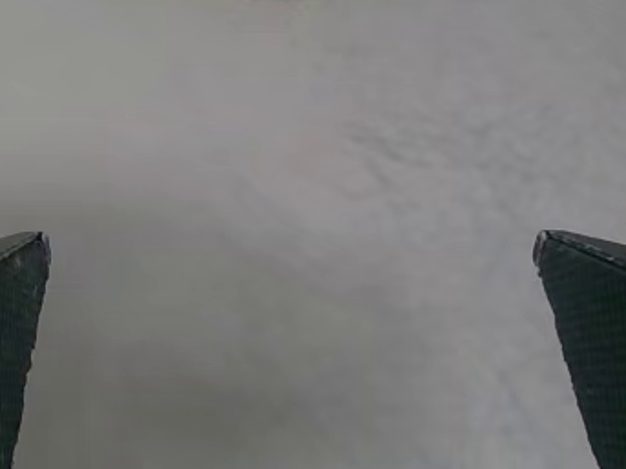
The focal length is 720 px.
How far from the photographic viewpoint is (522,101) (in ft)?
0.655

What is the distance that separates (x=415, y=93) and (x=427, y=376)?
8.1cm

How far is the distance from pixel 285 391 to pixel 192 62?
0.099m

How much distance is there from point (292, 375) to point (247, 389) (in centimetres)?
1.0

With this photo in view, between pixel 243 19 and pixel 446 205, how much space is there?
8.3 centimetres

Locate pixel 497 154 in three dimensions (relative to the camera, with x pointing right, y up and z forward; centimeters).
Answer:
(4.6, 2.1, 18.9)

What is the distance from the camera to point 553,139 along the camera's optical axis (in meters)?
0.193

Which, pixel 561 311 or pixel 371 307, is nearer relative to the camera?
pixel 561 311

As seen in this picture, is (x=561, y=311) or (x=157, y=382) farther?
(x=157, y=382)

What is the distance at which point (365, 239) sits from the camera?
0.172 meters

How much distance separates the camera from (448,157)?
18.7 cm

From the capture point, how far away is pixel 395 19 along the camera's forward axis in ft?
0.701

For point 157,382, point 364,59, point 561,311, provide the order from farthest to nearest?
point 364,59 > point 157,382 > point 561,311

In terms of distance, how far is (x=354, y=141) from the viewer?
188 millimetres

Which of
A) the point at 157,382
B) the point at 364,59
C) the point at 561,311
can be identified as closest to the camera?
the point at 561,311

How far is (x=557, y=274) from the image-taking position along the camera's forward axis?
0.103m

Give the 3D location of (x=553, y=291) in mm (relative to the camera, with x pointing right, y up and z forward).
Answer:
(33, -8, 104)

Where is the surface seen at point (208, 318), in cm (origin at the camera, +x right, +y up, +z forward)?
(-2.3, -1.8, 15.6)

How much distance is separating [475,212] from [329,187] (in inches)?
1.39

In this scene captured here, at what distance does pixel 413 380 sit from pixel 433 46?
0.332 feet

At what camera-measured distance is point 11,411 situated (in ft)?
0.277

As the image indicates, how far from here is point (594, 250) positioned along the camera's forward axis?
9.4cm
